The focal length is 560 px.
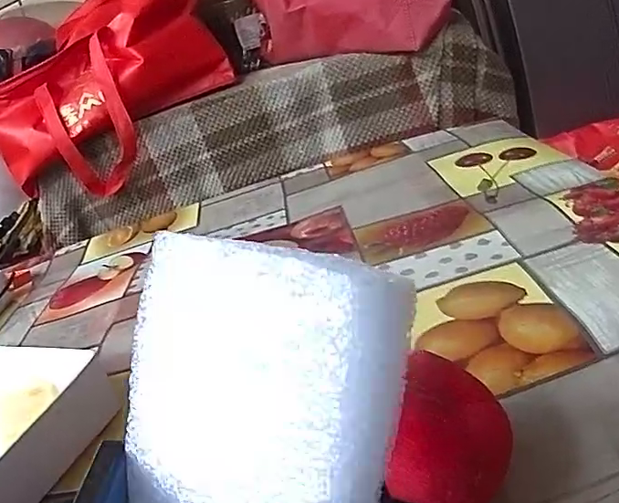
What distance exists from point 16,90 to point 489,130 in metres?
0.687

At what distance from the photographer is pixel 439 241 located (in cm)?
41.8

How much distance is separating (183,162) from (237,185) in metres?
0.088

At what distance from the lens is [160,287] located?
98 millimetres

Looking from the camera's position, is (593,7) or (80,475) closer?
(80,475)

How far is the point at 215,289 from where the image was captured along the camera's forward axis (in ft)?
0.298

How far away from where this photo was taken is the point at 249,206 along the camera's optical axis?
2.100 feet

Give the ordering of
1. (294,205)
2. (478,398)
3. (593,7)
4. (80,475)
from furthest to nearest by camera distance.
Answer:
1. (593,7)
2. (294,205)
3. (80,475)
4. (478,398)

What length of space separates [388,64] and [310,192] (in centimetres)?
24.3

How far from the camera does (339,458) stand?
0.248 feet

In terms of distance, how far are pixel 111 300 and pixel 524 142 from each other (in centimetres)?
45.0

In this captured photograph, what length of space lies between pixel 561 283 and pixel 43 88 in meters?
0.762

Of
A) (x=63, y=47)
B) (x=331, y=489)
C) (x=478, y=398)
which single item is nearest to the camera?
(x=331, y=489)

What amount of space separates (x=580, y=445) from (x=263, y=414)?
0.597 feet

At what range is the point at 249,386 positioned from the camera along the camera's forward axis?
0.084m

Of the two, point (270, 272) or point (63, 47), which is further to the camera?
point (63, 47)

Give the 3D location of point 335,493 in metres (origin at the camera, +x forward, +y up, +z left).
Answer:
(0.075, -0.034, -0.004)

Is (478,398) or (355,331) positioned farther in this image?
(478,398)

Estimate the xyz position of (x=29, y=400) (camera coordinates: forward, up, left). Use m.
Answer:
(0.302, -0.088, 0.168)

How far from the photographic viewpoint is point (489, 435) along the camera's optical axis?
0.183 meters

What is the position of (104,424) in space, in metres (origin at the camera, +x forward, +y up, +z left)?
(0.311, -0.103, 0.122)

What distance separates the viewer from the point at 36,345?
458 mm

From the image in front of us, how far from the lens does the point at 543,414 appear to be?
9.09 inches
